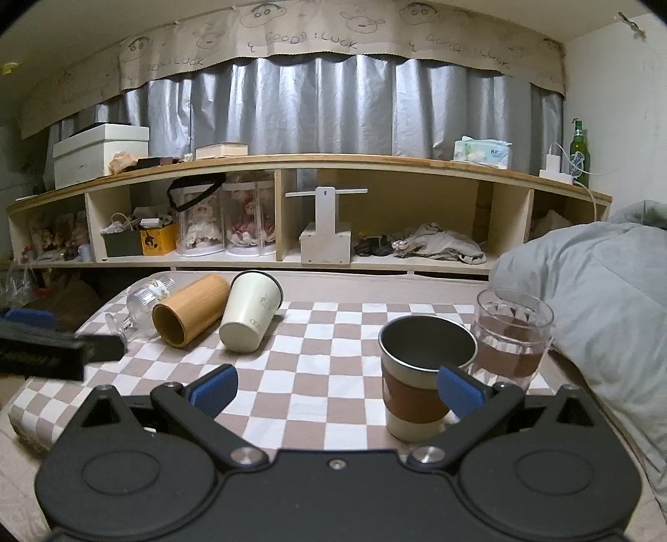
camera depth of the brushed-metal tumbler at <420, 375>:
21.7 centimeters
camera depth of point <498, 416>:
6.7 centimeters
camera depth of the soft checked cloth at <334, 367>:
37.4 centimeters
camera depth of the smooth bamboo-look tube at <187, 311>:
38.3 centimeters
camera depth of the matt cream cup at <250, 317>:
38.6 centimeters
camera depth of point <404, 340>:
28.1 centimeters
